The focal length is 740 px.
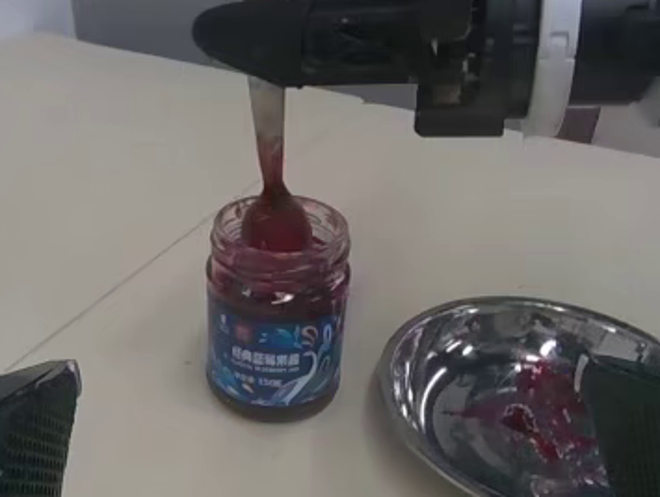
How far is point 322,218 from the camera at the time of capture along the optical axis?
0.948 ft

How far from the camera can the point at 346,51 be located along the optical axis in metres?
0.24

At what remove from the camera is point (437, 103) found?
235 mm

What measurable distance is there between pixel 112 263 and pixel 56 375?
0.32m

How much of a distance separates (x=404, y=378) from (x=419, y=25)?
14.2cm

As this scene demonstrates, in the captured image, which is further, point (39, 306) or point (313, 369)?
point (39, 306)

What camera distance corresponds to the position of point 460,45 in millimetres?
223

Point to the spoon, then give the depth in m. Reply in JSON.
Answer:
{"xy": [268, 147], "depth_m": 0.271}

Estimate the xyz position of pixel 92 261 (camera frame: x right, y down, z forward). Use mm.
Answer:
(-132, 8, 401)

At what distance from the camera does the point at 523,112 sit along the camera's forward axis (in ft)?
0.76

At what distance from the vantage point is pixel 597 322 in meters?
0.33

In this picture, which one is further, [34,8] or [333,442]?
[34,8]

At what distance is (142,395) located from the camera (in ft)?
1.01

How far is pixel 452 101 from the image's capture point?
23.3 centimetres

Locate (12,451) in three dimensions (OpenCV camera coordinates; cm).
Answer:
(-3.3, 2.1, 7.1)

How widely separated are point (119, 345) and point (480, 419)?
0.541 feet

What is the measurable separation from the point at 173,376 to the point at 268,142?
117mm

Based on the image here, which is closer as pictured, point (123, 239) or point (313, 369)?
point (313, 369)
